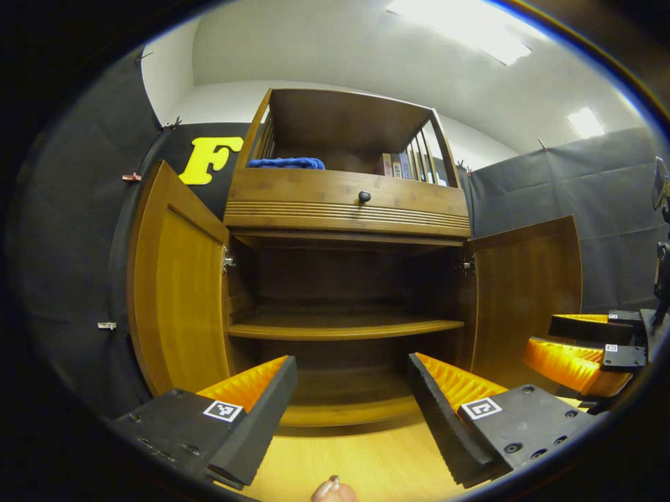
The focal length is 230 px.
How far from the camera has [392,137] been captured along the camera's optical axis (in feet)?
2.74

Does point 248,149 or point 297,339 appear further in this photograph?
point 248,149

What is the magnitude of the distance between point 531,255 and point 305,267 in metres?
0.69

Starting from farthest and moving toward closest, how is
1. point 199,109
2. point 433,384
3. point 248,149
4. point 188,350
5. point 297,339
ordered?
point 199,109
point 248,149
point 297,339
point 188,350
point 433,384

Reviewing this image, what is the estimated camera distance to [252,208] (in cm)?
44.0

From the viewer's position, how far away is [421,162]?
771mm

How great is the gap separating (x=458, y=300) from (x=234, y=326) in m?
0.56

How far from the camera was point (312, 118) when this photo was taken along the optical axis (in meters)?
0.74

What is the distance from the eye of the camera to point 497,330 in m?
0.36

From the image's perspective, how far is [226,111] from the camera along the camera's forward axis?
108.7cm

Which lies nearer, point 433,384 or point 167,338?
point 433,384

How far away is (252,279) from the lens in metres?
0.68

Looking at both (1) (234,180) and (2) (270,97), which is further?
(2) (270,97)

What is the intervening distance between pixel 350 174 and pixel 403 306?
60.0 cm

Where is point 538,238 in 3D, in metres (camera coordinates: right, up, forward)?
(0.410, 0.032, 0.313)

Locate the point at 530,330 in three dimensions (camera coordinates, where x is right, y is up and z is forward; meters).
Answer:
(0.391, -0.182, 0.292)

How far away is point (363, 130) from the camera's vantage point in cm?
80.8

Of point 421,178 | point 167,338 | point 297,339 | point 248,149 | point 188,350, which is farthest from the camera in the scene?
point 421,178

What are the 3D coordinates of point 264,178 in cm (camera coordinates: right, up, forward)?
(-16.0, 18.3, 45.9)

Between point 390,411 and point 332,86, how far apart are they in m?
2.35

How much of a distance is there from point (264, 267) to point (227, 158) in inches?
25.90

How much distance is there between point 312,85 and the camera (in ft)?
4.59

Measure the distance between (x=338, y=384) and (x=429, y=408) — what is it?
743mm
